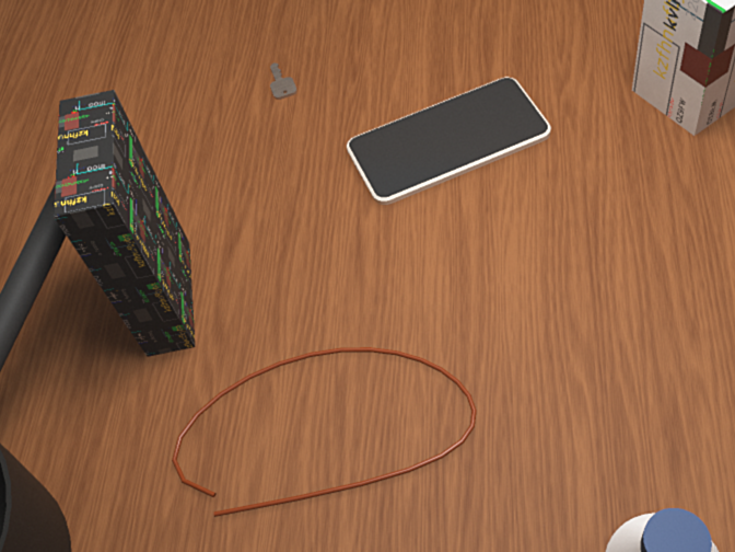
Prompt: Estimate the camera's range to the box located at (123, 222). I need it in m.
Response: 0.571 m from the camera.

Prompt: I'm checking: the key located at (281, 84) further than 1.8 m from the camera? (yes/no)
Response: no

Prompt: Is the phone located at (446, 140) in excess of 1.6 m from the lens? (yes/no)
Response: no

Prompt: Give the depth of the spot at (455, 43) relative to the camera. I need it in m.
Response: Around 0.840 m.

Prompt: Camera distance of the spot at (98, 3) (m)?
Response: Roughly 0.937 m from the viewpoint.

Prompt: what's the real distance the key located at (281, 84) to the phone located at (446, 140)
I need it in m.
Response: The distance is about 0.168 m.

